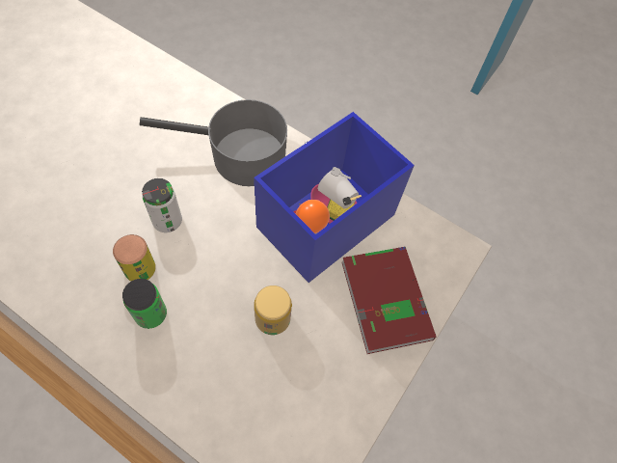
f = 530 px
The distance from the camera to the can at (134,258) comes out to 3.8 feet.
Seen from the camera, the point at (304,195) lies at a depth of 4.5 feet.
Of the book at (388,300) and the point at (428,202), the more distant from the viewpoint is the point at (428,202).
